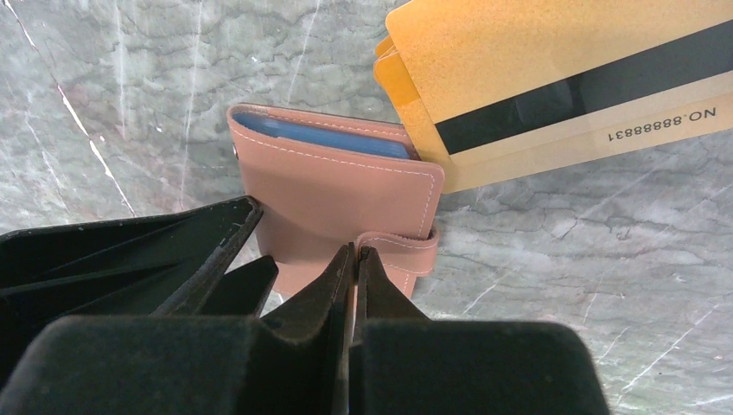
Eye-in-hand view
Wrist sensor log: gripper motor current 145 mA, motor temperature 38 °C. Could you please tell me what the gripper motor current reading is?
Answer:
The gripper motor current is 145 mA.
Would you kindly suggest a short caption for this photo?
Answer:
Gripper at a card holder
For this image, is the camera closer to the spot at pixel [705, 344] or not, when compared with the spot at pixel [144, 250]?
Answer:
no
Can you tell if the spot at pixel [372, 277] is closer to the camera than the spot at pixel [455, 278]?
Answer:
yes
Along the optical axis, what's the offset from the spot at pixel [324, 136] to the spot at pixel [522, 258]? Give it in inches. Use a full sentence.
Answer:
Behind the spot at pixel [324, 136], at a greater camera distance, sits the spot at pixel [522, 258], by 1.0 inches.
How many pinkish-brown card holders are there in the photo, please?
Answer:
There is one pinkish-brown card holder.
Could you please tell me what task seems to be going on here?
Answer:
The gripper seems to be handling a small pinkish-brown card holder, perhaps to put cards in or take them out.
